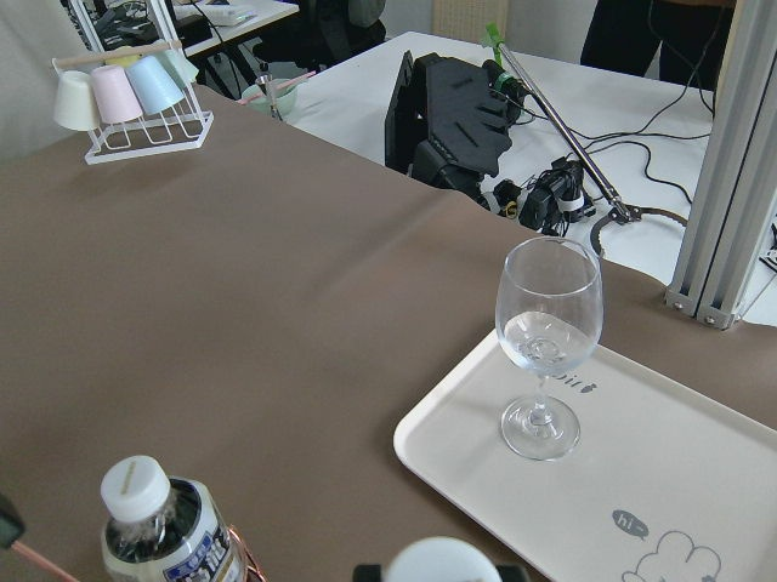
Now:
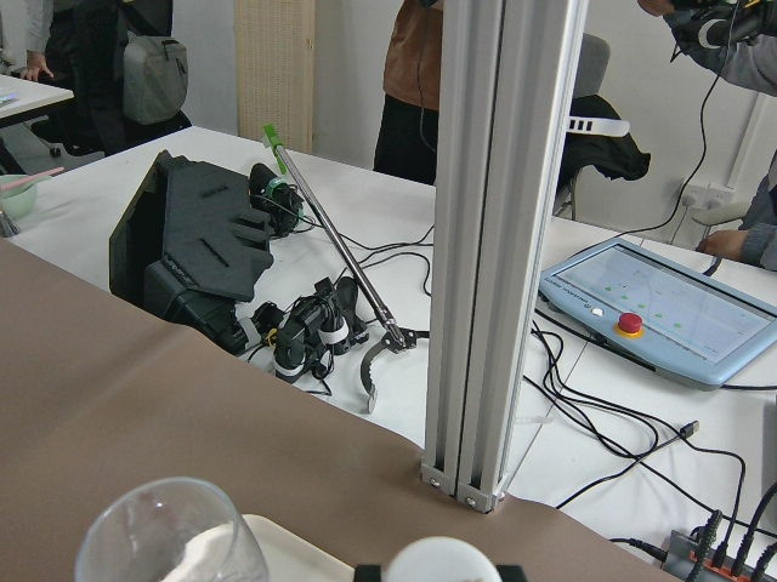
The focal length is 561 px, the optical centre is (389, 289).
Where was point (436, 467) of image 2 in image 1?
[681, 292]
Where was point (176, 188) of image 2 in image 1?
[434, 80]
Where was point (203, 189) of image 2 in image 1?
[454, 81]
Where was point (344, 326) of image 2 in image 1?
[581, 197]
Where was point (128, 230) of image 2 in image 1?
[394, 118]
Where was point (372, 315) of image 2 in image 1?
[598, 194]
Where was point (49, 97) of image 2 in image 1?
[280, 12]
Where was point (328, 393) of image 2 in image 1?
hidden
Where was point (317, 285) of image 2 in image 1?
[553, 163]
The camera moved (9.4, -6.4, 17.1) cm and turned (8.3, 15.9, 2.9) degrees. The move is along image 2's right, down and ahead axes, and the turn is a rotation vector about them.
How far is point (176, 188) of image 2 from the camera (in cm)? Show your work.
Same point in image 1: (434, 80)
Lens distortion: small
Corrected for the turn = (434, 80) rotated by (-8.3, -15.9, -2.9) degrees = (269, 168)
Parallax in x = 269 - 176 = 93 px
Pixels from centre = 269 - 389 = -120 px
Depth = (focal length * move right - pixels from centre * move ahead) / parallax = (561 * 9.4 - (-120) * 17.1) / 93 = (5273.4 - (-2052)) / 93 = 7325.4 / 93 = 78.8 cm
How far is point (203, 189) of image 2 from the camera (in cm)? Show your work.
Same point in image 1: (454, 81)
Lens distortion: small
Corrected for the turn = (454, 81) rotated by (-8.3, -15.9, -2.9) degrees = (289, 169)
Parallax in x = 289 - 203 = 86 px
Pixels from centre = 289 - 389 = -100 px
Depth = (focal length * move right - pixels from centre * move ahead) / parallax = (561 * 9.4 - (-100) * 17.1) / 86 = (5273.4 - (-1710)) / 86 = 6983.4 / 86 = 81.2 cm
